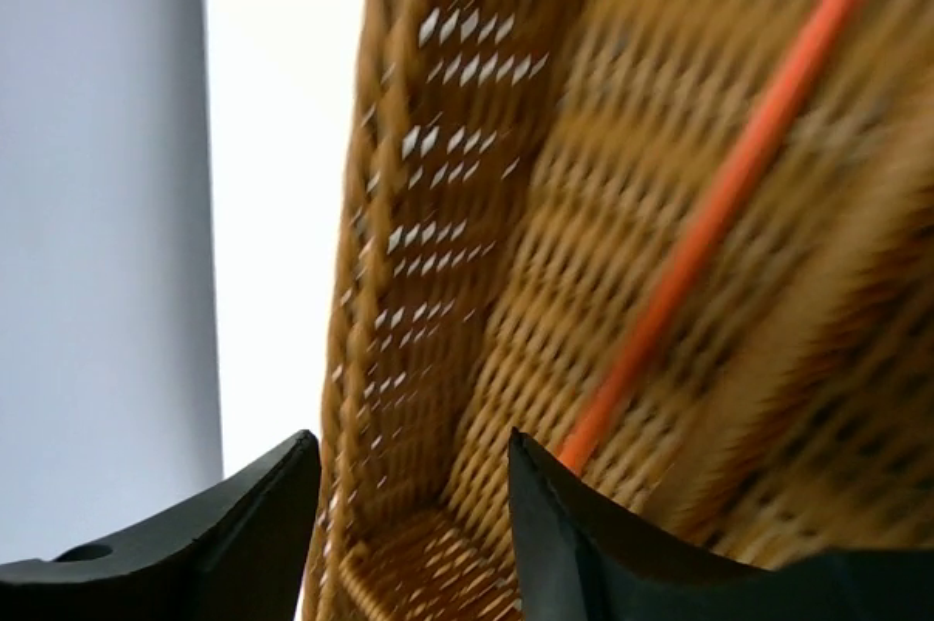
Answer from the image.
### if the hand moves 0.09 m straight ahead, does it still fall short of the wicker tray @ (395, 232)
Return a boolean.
false

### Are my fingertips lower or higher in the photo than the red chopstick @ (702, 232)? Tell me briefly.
In the photo, the fingertips appear lower than the red chopstick @ (702, 232).

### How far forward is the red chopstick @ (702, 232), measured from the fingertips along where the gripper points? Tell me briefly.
Close to 0.035 m.

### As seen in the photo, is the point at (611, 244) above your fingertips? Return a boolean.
True.

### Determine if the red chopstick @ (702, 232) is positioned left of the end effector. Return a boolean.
false

